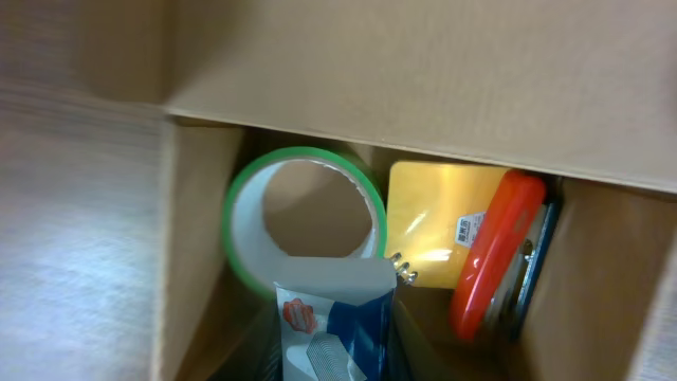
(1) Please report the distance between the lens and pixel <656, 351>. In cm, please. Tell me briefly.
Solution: The camera depth at pixel <656, 351> is 12.3 cm.
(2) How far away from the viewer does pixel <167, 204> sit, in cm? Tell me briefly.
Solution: The image puts pixel <167, 204> at a depth of 13.3 cm.
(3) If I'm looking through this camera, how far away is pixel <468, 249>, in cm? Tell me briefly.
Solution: The z-distance from the camera to pixel <468, 249> is 20.8 cm.
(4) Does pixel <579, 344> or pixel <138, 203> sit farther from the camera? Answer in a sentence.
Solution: Between pixel <579, 344> and pixel <138, 203>, the object deeper in the scene is pixel <138, 203>.
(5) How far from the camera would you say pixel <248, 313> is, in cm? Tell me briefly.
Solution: The camera depth at pixel <248, 313> is 24.0 cm.
